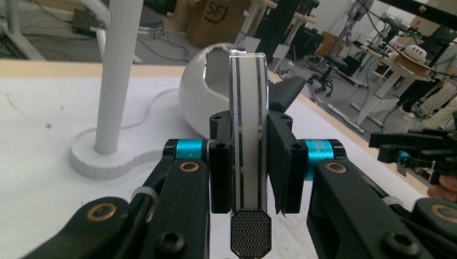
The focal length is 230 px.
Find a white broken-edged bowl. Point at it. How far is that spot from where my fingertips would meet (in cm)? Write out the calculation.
Where the fingertips would meet: pixel (249, 142), depth ≈ 11.2 cm
White broken-edged bowl: pixel (202, 92), depth ≈ 23.9 cm
Forward = object depth − fingertip depth = 23.9 − 11.2 = 12.7 cm
Right of the fingertips ≈ -3.7 cm
Down from the fingertips ≈ -4.4 cm
Straight-line distance = √(forward² + right² + down²) = √(12.7² + (-3.7)² + (-4.4)²) = 13.9 cm
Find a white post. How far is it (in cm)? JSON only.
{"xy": [115, 76], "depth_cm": 18.0}
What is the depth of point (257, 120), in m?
0.09
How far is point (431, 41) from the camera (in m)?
2.28
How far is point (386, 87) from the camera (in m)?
2.33
